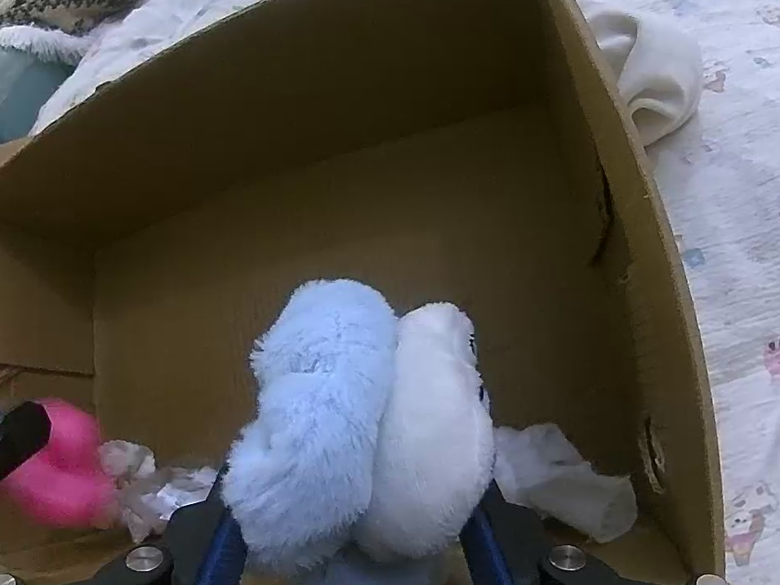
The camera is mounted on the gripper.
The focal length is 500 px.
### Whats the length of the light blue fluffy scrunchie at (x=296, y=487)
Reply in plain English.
The longest side of the light blue fluffy scrunchie at (x=296, y=487) is approximately 62 mm.

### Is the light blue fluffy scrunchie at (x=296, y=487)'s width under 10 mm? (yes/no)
No

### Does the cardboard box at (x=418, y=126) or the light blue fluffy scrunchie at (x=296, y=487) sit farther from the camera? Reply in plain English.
Of the cardboard box at (x=418, y=126) and the light blue fluffy scrunchie at (x=296, y=487), the more distant from the viewpoint is the cardboard box.

